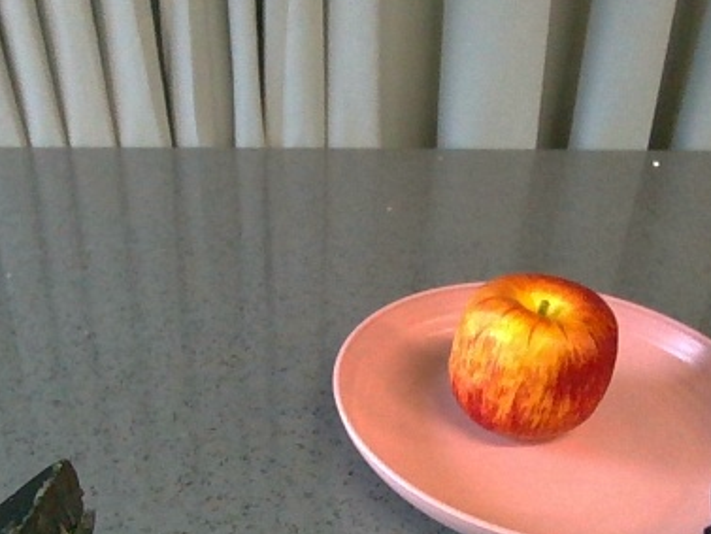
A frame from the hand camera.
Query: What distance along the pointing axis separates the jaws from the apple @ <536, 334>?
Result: In the pointing direction, the distance still to close between the jaws and the apple @ <536, 334> is 18.0 cm.
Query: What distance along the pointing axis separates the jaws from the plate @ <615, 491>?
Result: In the pointing direction, the distance still to close between the jaws and the plate @ <615, 491> is 15.5 cm.
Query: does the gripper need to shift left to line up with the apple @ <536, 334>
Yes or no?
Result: No
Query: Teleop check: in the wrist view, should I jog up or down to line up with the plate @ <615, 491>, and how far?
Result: To line the gripper up with the plate @ <615, 491> in its own frame, it must move 15.1 cm down.
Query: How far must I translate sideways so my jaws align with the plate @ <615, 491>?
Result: The TCP must translate sideways to align with the plate @ <615, 491>, by 11.6 cm right.
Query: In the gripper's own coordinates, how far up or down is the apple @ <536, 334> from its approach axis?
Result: In the tool frame, the vertical correction needed to align with the apple @ <536, 334> is 8.9 cm down.
